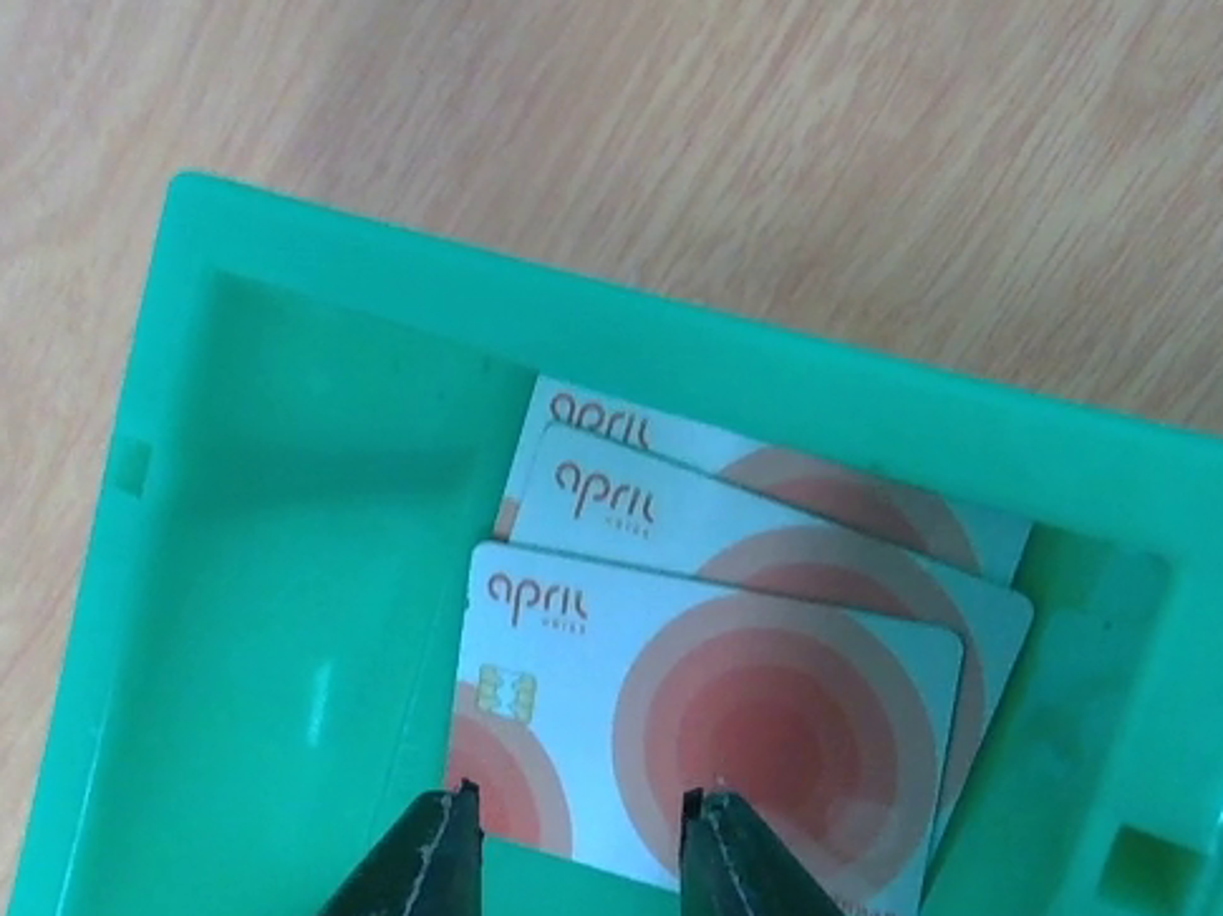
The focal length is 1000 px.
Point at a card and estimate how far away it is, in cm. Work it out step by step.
Pixel: (616, 687)
Edge pixels: (455, 702), (935, 795)
Size in the image = √((935 - 455)² + (795 - 702)²) = 489 px
True size ≈ 8.4 cm
Depth = focal length · true size / size in the image = 1000 · 8.4 / 489 = 17.2 cm
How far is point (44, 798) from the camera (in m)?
0.123
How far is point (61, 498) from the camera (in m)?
0.227
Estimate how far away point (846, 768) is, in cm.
16.0
